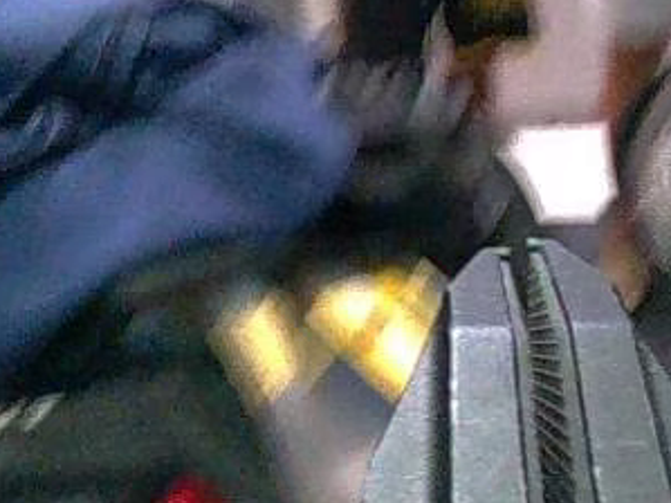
[request] Say how far point [568, 369] is from point [245, 382]. Give it in cm. Reply in plain English.
[reply] The distance separating point [568, 369] and point [245, 382] is roughly 26.1 cm.
[request] Guess how far point [261, 43] is from the lens. Give it in cm. Reply in plain English.
[reply] From the viewpoint of this photo, point [261, 43] is 39.6 cm away.
[request] What distance separates point [631, 162] from point [171, 443] in cm? Reply in plain English.
[reply] Between point [631, 162] and point [171, 443], the distance is 91.2 cm.
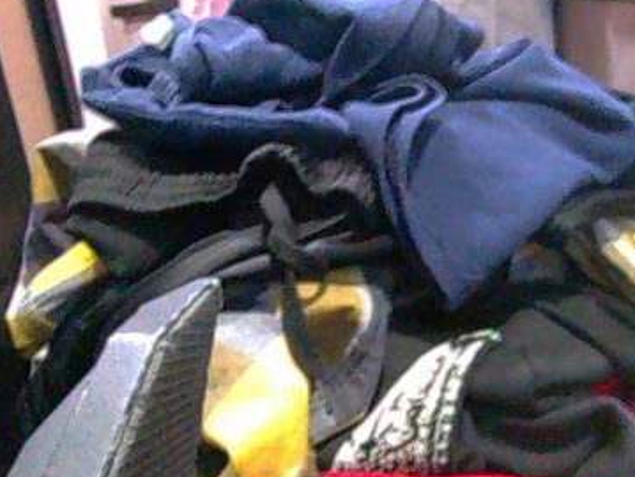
[request] Say how far point [398, 36] is from point [315, 96]. Give it in cm. Reply in plain English.
[reply] The distance separating point [398, 36] and point [315, 96] is roughly 4.8 cm.
[request] Guess how far point [398, 36] is from the lens. Give it in cm. Reply in plain English.
[reply] From the viewpoint of this photo, point [398, 36] is 31.9 cm away.
[request] What distance separates point [190, 87] from point [108, 463] in cm? Reply in plain English.
[reply] Between point [190, 87] and point [108, 463], the distance is 27.0 cm.
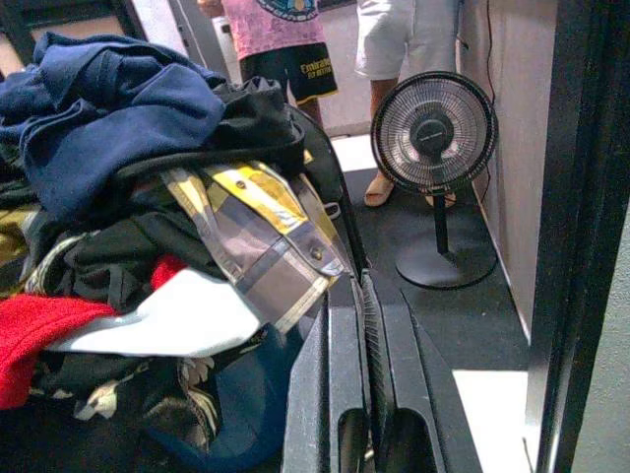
[request] Say how far point [108, 17] is from point [50, 379]. Give it in cm. Reply in plain English.
[reply] The distance separating point [108, 17] and point [50, 379] is roughly 110.1 cm.
[request] Guess how far point [98, 342] is from the lens. Give it in cm. Reply in plain English.
[reply] From the viewpoint of this photo, point [98, 342] is 27.7 cm away.
[request] What distance separates point [495, 95] from point [615, 103] in cm? Reply in plain English.
[reply] Between point [495, 95] and point [615, 103], the distance is 64.8 cm.
